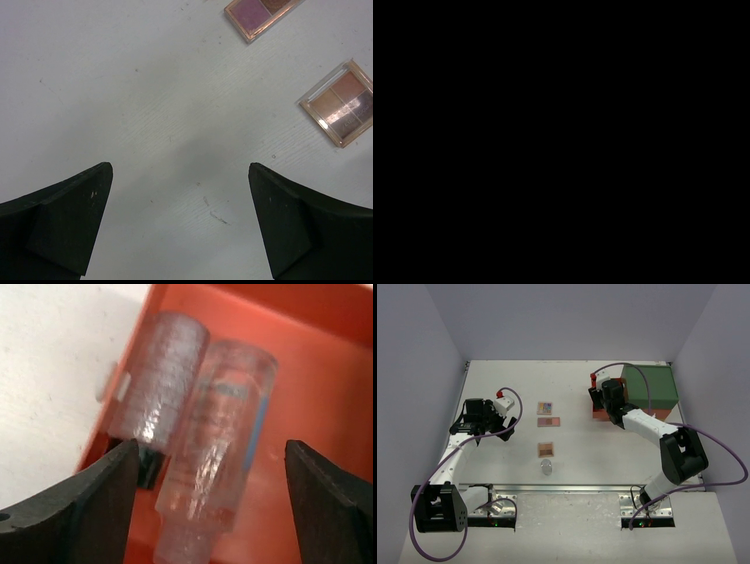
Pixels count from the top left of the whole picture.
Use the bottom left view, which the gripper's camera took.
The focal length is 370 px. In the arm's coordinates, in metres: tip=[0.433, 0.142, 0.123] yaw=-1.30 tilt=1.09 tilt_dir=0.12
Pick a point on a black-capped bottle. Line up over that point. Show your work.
Black-capped bottle: at (160, 379)
Where the gripper would land: (189, 455)
Gap right in the picture: about -0.016 m
Gap up in the picture: about 0.038 m
Picture right, in the arm's axes = (cos(yaw), sin(yaw)) = (cos(-1.30), sin(-1.30)) = (0.267, -0.964)
Picture up, in the arm's axes = (-sin(yaw), cos(yaw)) = (0.964, 0.267)
Move = gap right * picture right + gap up * picture up = -0.016 * (0.267, -0.964) + 0.038 * (0.964, 0.267) = (0.032, 0.026) m
Goal = tip + move = (0.433, 0.142) + (0.032, 0.026) = (0.465, 0.168) m
Distance to move = sqrt(0.032^2 + 0.026^2) = 0.041 m
Lined up before the move (within 0.02 m)? 0.041 >= 0.02, so no
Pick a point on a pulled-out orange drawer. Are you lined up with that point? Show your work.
Pulled-out orange drawer: at (305, 285)
Where the gripper would land: (189, 455)
Gap right in the picture: about 0.065 m
Gap up in the picture: about 0.097 m
Picture right, in the arm's axes = (cos(yaw), sin(yaw)) = (cos(-1.30), sin(-1.30)) = (0.267, -0.964)
Picture up, in the arm's axes = (-sin(yaw), cos(yaw)) = (0.964, 0.267)
Move = gap right * picture right + gap up * picture up = 0.065 * (0.267, -0.964) + 0.097 * (0.964, 0.267) = (0.111, -0.037) m
Goal = tip + move = (0.433, 0.142) + (0.111, -0.037) = (0.544, 0.105) m
Distance to move = sqrt(0.111^2 + (-0.037)^2) = 0.117 m
Lined up (within 0.02 m)? 0.117 >= 0.02, so no
